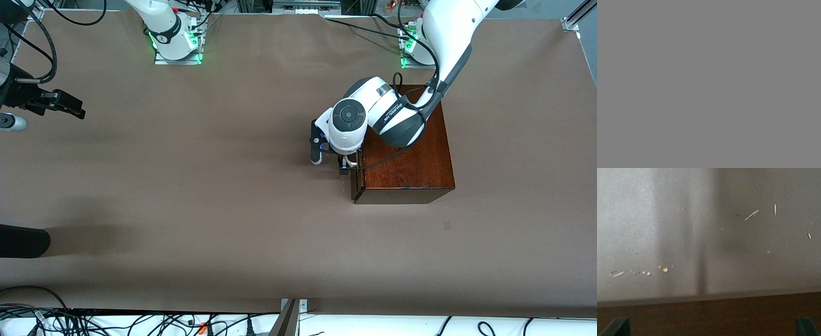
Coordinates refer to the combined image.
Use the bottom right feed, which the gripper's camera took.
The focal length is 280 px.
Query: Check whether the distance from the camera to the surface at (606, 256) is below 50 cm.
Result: yep
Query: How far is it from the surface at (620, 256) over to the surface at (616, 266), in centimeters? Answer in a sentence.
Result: The actual distance between the surface at (620, 256) and the surface at (616, 266) is close to 1.0 cm.
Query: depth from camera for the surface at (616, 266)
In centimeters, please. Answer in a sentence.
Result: The surface at (616, 266) appears at a camera distance of 28.1 cm.
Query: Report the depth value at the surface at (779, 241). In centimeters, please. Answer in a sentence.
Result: The depth of the surface at (779, 241) is 28.4 cm.
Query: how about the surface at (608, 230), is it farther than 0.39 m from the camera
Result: nope
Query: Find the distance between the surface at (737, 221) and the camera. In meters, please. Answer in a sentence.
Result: In camera coordinates, the surface at (737, 221) has a depth of 0.275 m.
